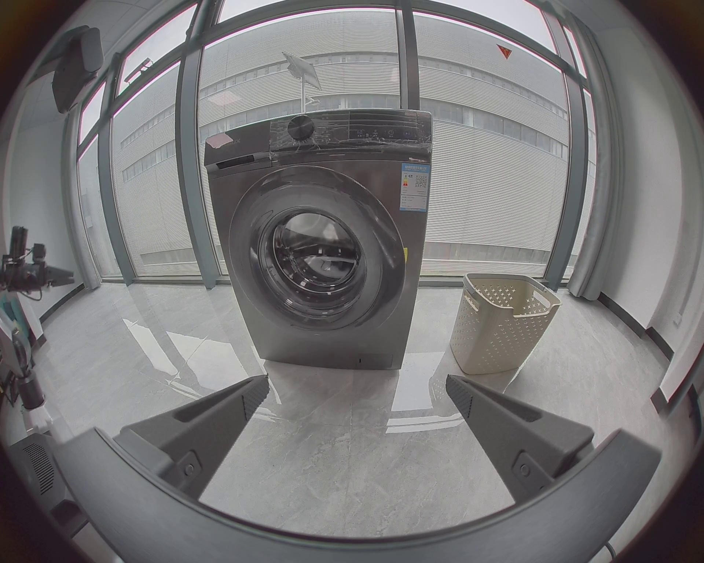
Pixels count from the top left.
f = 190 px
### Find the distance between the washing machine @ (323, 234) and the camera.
about 49.6cm

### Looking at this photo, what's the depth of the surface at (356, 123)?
about 34.2cm

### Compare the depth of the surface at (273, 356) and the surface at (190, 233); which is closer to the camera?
the surface at (273, 356)

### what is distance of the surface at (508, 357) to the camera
about 59.3cm

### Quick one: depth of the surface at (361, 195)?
about 42.3cm

